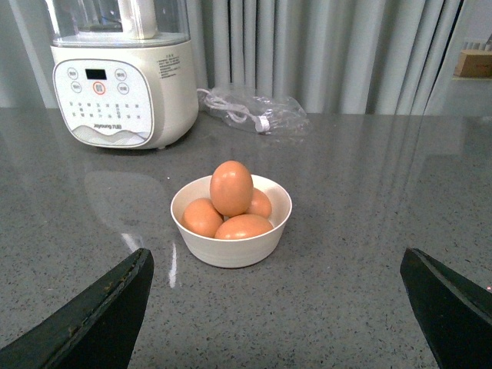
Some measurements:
The correct sideways move for the gripper to avoid the white bowl near (219, 253) is to the right.
In this shot, the vertical image direction of the white bowl near (219, 253) with respect to the egg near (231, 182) is down.
The sideways direction that takes the gripper away from the egg is right.
